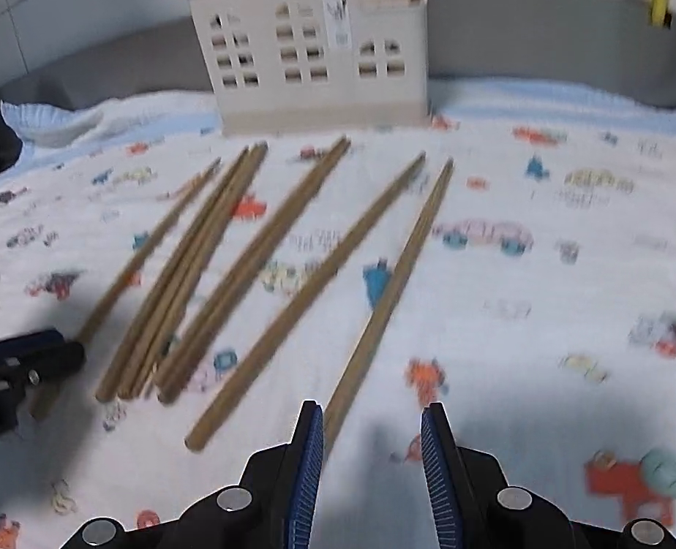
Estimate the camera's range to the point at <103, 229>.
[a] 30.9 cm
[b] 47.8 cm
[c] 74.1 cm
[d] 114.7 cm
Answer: a
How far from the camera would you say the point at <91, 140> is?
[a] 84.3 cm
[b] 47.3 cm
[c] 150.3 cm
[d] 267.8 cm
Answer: b
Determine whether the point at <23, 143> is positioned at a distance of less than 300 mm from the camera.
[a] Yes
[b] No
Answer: b
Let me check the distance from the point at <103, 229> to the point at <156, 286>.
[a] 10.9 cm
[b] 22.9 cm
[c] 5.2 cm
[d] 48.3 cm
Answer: a
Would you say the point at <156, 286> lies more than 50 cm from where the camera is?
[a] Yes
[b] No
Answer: b
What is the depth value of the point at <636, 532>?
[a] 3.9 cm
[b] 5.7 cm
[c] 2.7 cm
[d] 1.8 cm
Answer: b
